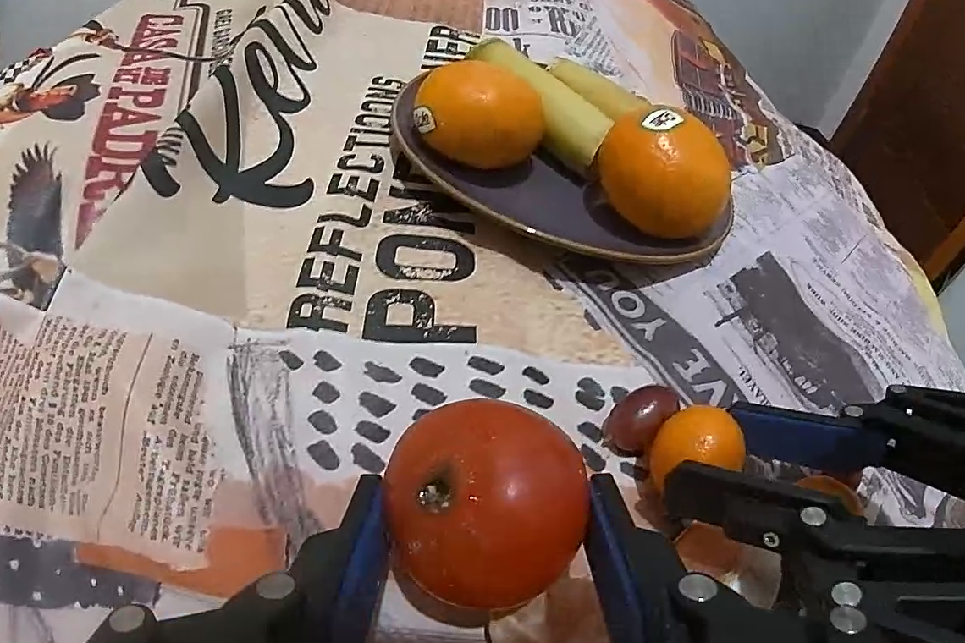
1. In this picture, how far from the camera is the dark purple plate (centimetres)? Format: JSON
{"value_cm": 24.5}
